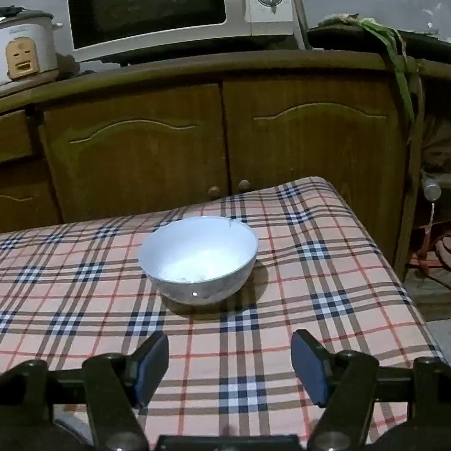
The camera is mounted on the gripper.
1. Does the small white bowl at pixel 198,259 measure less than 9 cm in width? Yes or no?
no
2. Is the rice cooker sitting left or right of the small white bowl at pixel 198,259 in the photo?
left
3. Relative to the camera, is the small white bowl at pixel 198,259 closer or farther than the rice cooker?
closer
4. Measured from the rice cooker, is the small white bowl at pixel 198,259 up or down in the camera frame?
down
